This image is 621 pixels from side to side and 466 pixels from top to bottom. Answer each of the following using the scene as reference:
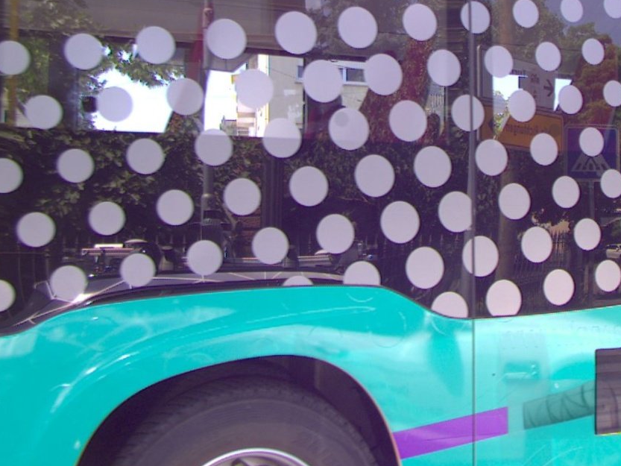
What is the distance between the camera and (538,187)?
254 centimetres

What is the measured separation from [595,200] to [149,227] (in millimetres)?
1561

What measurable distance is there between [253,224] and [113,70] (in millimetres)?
597

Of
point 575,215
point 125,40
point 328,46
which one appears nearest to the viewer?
point 125,40

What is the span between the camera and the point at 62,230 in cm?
221

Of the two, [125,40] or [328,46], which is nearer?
[125,40]

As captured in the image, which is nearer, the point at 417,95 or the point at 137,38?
the point at 137,38

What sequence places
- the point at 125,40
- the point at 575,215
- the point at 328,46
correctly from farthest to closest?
the point at 575,215
the point at 328,46
the point at 125,40

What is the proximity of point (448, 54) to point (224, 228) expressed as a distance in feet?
3.15

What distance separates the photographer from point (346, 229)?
7.83 ft

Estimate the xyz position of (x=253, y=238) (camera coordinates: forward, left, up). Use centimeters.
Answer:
(230, 17, -1)

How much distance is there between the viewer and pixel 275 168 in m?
2.35

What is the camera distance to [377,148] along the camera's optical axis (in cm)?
243

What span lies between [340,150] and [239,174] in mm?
325

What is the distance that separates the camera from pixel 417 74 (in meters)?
2.55

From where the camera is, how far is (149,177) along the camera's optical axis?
2249mm

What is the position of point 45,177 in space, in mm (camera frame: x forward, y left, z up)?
(2197, 747, 157)

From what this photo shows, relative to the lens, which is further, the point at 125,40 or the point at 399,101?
the point at 399,101

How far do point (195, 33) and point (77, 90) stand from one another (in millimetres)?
408

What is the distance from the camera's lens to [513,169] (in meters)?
2.64

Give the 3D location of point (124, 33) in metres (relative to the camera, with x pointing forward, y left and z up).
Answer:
(2.30, 0.56, 0.59)

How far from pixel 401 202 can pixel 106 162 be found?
921 millimetres

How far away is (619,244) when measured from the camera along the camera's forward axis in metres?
2.60
